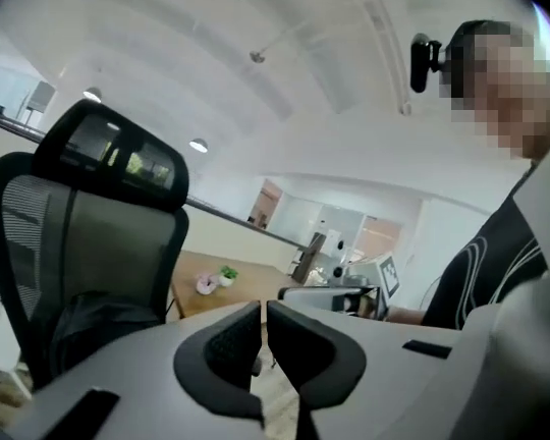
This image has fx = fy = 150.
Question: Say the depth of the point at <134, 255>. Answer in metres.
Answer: 0.31 metres

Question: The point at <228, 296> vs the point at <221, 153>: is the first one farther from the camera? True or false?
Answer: False

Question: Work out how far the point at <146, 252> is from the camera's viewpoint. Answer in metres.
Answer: 0.35 metres

